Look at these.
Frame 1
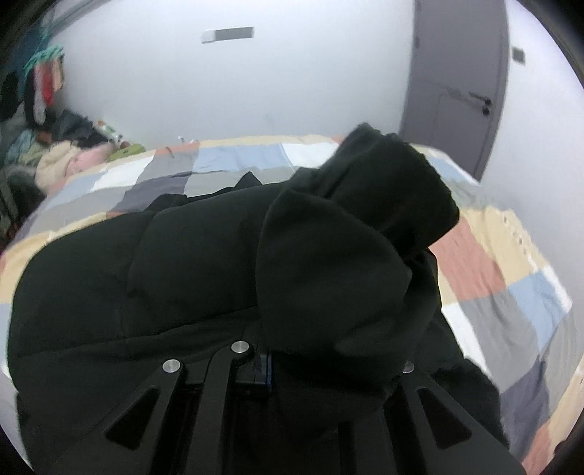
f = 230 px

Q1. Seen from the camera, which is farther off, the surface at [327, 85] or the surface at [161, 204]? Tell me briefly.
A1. Farther: the surface at [327, 85]

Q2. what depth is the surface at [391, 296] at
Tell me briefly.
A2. It's 2.8 in away.

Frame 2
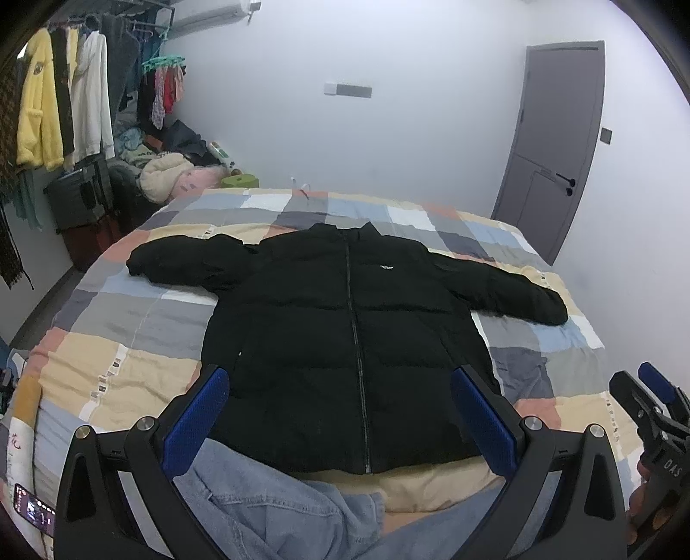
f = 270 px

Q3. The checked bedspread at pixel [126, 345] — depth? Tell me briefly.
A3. It's roughly 18.0 in from the lens.

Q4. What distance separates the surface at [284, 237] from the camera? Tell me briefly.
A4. About 29.8 in from the camera.

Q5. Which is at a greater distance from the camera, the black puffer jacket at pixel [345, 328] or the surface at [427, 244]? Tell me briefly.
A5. The surface at [427, 244] is the farther one.

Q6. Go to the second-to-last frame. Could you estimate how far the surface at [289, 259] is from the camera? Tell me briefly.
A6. I'd say 3.4 in.

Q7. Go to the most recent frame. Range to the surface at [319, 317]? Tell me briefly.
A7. It's about 21.3 in away.

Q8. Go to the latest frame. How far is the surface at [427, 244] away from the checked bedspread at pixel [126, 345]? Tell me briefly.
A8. That's roughly 37.8 in.

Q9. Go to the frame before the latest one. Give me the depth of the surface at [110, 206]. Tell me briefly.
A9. I'd estimate 16.3 in.

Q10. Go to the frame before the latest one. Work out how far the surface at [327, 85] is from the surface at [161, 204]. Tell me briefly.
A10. They're about 60.7 in apart.

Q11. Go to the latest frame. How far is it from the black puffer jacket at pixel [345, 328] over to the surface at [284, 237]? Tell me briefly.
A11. It comes to 14.6 in.

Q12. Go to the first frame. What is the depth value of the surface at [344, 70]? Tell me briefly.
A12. About 48.7 in.

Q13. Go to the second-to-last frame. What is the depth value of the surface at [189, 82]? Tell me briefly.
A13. The camera is 44.6 in from the surface at [189, 82].

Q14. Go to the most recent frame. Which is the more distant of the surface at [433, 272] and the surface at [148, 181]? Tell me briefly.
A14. The surface at [148, 181] sits farther back.

